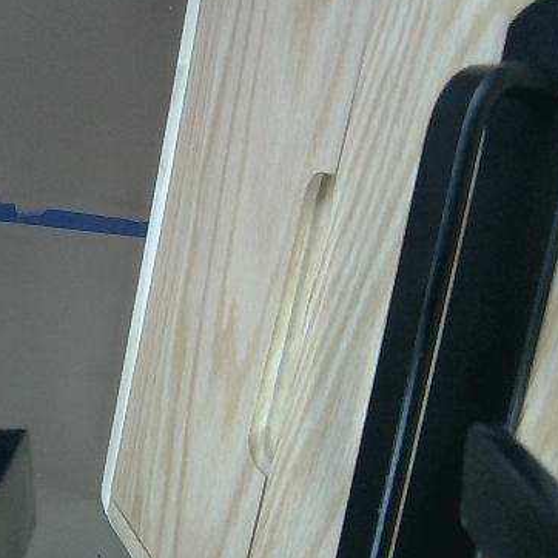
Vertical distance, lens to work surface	37 centimeters
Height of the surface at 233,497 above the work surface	14 centimeters
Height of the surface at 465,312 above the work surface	24 centimeters
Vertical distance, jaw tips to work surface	25 centimeters
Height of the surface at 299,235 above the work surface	14 centimeters
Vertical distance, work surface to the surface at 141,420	4 centimeters
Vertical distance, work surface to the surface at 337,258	17 centimeters
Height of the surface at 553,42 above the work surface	24 centimeters
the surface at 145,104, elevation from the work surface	0 centimeters
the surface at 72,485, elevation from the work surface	0 centimeters
